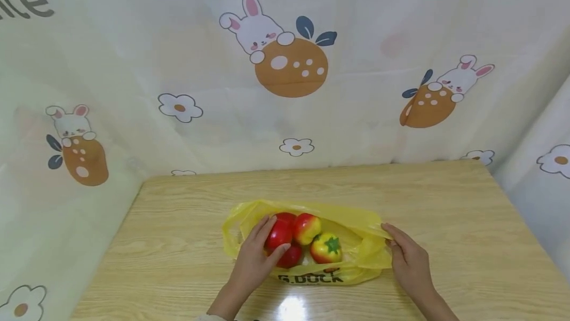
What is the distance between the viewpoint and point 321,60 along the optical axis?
467 millimetres

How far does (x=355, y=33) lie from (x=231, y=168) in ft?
1.76

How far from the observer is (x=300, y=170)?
82.4 cm

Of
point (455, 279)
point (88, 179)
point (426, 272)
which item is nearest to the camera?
point (426, 272)

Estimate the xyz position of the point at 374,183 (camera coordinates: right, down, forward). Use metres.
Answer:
(0.257, 0.073, 0.744)

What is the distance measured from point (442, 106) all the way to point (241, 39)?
0.48 metres

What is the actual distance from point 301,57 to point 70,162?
55.3 cm

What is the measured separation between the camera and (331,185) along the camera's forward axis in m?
0.77

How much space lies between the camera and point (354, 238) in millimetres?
621

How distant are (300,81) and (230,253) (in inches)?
16.97

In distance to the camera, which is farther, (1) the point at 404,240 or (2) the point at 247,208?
(2) the point at 247,208

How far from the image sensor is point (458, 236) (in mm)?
564

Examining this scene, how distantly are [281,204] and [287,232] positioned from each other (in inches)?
3.15

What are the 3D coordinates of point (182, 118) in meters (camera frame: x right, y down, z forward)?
(-0.226, -0.103, 0.590)

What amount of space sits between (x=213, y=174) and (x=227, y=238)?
12.00 inches

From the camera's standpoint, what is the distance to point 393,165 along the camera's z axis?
2.567ft

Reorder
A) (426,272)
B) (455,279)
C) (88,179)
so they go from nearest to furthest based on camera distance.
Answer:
1. (426,272)
2. (455,279)
3. (88,179)

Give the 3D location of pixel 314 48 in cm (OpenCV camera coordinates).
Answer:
(5.2, -21.4, 44.7)

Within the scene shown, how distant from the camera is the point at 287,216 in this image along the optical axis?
1.893 ft

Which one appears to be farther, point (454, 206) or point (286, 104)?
point (454, 206)

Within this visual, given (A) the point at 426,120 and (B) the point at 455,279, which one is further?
(A) the point at 426,120

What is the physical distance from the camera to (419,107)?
605 mm

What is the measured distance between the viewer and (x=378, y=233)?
1.709 feet
